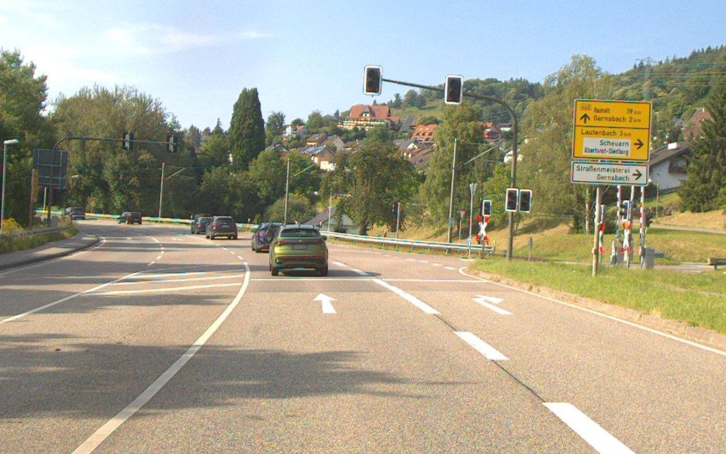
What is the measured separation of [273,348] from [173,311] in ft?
18.0

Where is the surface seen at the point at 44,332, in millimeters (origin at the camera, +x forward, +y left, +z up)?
(13869, 4424, -1388)

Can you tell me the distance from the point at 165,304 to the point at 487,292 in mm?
7598

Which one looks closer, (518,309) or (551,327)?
(551,327)

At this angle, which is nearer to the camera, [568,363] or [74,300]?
[568,363]

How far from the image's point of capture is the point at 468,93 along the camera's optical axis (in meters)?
35.7

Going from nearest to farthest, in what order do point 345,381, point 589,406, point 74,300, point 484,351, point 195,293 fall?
point 589,406 < point 345,381 < point 484,351 < point 74,300 < point 195,293

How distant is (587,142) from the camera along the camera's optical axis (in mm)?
26203

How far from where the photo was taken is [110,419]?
24.9 feet

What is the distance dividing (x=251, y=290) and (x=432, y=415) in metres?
15.1

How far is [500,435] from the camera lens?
7.32 m

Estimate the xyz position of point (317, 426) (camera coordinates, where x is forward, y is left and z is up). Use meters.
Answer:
(7.59, 0.35, -1.45)

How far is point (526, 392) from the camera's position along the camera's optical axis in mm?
9225

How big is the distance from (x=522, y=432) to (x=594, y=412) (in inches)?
47.3

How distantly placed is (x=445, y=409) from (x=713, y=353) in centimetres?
539

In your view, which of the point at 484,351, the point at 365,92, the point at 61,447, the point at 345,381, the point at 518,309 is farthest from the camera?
the point at 365,92

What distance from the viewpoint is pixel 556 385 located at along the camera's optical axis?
9.72m

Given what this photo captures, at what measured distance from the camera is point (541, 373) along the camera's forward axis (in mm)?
10415

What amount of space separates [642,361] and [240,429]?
5803 millimetres

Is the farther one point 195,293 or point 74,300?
point 195,293

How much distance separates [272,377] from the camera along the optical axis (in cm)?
990

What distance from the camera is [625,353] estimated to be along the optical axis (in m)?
12.3

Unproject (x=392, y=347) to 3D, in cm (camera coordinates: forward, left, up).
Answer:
(1258, -38, -145)
